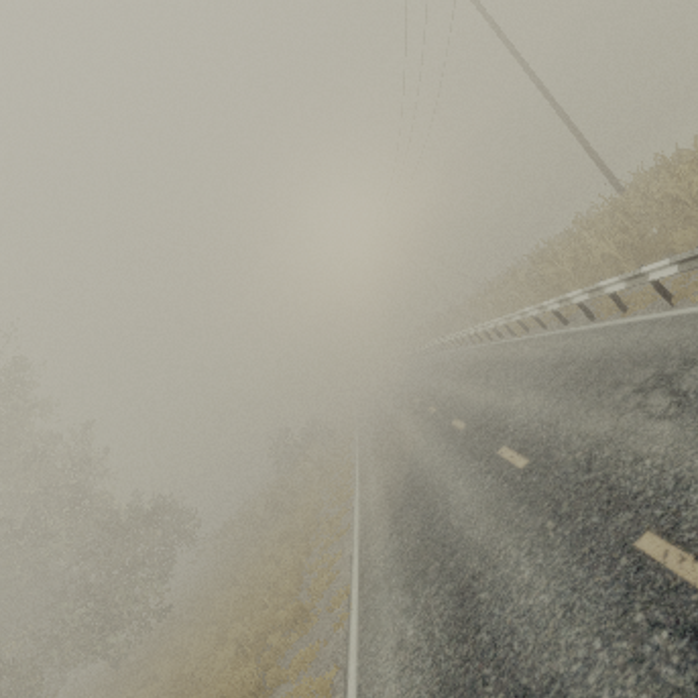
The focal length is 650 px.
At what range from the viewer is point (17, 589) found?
3176 centimetres

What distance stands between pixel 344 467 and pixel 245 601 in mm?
11083

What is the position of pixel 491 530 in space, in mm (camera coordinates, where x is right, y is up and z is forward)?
(1942, -2419, 8542)

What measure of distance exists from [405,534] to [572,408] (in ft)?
13.1

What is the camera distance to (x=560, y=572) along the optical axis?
6145 mm

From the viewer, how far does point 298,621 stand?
13.1 metres

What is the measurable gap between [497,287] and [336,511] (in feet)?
42.9

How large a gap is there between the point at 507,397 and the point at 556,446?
528 cm

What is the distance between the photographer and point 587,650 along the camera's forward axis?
16.0 ft

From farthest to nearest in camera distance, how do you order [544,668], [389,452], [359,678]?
[389,452] > [359,678] > [544,668]

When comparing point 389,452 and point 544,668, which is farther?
point 389,452

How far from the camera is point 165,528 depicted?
3350 cm

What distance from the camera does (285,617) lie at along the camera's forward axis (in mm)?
13476

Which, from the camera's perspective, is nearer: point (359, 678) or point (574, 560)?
point (574, 560)

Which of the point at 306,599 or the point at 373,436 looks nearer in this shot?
the point at 306,599

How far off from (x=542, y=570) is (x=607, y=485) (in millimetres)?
1198

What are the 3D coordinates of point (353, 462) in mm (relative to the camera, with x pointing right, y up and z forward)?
(375, -5178, 29757)

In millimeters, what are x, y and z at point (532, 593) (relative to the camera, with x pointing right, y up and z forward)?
(1837, -2414, 6284)

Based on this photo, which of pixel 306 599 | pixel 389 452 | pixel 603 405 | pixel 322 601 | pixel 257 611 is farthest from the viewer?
pixel 389 452

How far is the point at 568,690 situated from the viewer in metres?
4.68

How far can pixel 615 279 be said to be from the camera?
11.8 metres

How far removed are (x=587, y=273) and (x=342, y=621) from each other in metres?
11.7
